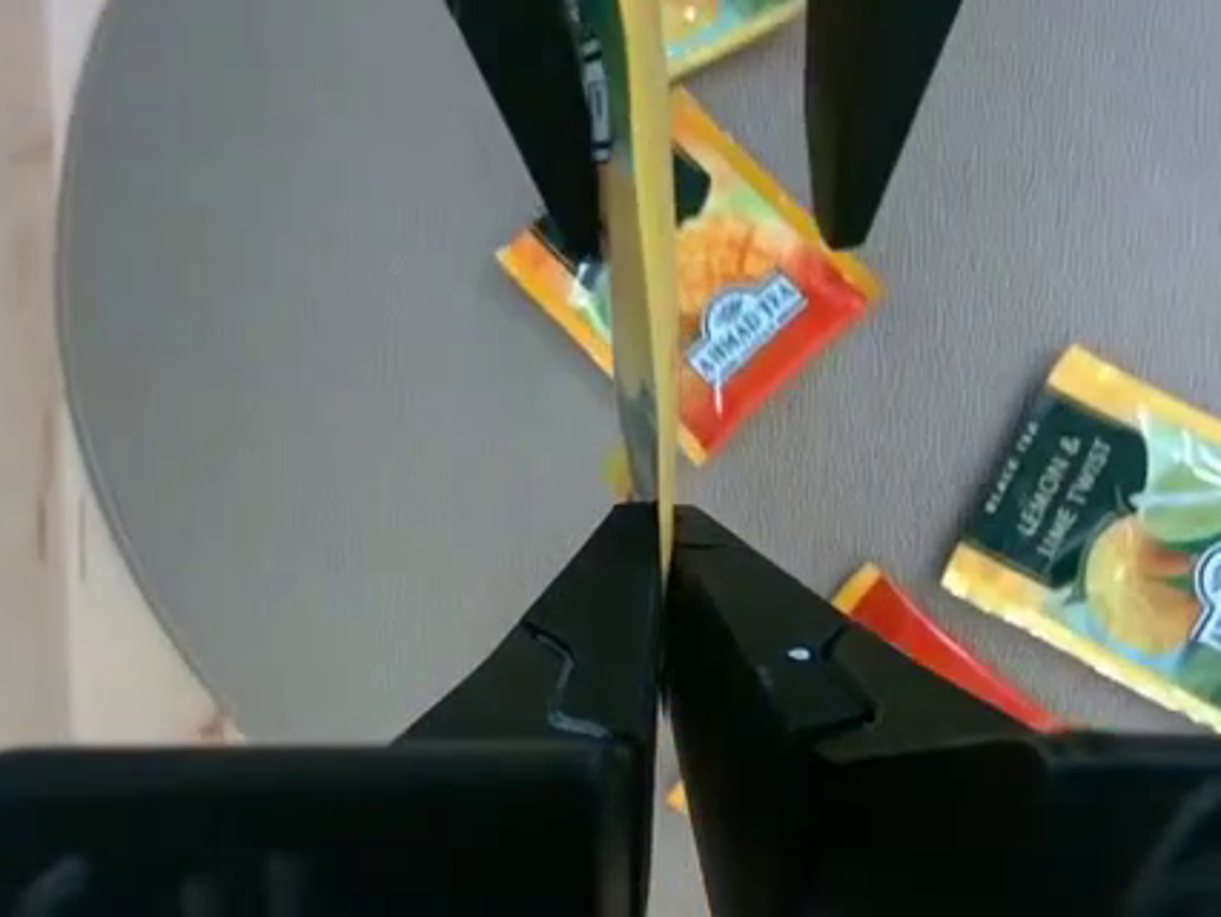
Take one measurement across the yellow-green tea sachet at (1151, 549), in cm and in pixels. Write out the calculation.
Physical size ≈ 6.5 cm
Edge pixels: (1089, 666), (1220, 421)
Size in the image = √((1220 - 1089)² + (666 - 421)²) = 278 px
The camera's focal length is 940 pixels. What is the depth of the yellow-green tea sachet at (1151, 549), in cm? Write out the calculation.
Distance = focal length × physical size / size in the image = 940 × 6.5 / 278 = 22.0 cm
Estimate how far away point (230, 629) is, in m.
0.248
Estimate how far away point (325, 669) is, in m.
0.243
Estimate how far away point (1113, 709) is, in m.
0.216
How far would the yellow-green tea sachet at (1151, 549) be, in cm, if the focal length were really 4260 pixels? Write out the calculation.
Distance = focal length × physical size / size in the image = 4260 × 6.5 / 278 = 99.6 cm
